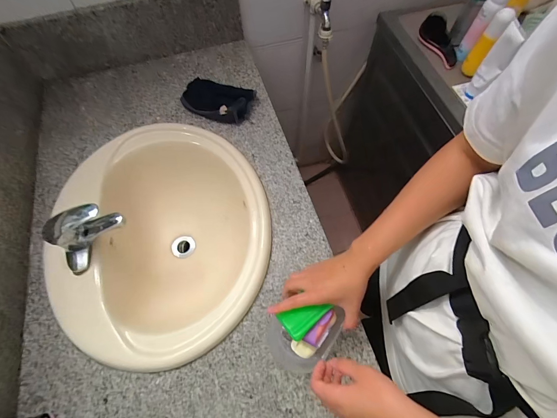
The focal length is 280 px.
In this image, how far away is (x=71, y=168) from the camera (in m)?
0.678

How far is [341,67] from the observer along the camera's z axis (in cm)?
110.3

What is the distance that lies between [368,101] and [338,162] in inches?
13.92

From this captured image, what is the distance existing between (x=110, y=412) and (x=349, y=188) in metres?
1.220

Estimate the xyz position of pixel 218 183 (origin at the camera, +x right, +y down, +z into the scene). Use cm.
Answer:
(-15.9, -6.8, 74.9)

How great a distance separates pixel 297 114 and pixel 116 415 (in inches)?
43.32

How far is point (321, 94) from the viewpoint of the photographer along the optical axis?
1.121m

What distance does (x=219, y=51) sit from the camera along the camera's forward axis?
0.837 m

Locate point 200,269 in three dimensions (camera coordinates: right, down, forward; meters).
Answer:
(-0.196, 0.152, 0.711)

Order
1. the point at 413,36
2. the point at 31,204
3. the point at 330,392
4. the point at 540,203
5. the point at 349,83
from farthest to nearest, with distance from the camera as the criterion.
the point at 349,83 → the point at 413,36 → the point at 31,204 → the point at 330,392 → the point at 540,203

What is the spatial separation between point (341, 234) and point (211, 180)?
2.745ft

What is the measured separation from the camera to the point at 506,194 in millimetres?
243

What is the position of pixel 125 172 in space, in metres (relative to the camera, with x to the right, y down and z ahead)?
(-0.374, -0.089, 0.693)

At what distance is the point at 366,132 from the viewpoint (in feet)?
3.857

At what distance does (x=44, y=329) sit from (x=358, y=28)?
118.6 cm

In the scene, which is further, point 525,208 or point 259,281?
point 259,281

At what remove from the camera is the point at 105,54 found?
31.02 inches

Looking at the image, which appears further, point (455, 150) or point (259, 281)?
point (259, 281)

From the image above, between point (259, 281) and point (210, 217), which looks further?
point (210, 217)

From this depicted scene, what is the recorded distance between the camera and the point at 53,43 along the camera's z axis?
0.732 metres

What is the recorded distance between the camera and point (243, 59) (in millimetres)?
814

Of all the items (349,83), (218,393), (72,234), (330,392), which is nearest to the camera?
(330,392)

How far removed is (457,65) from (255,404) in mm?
878
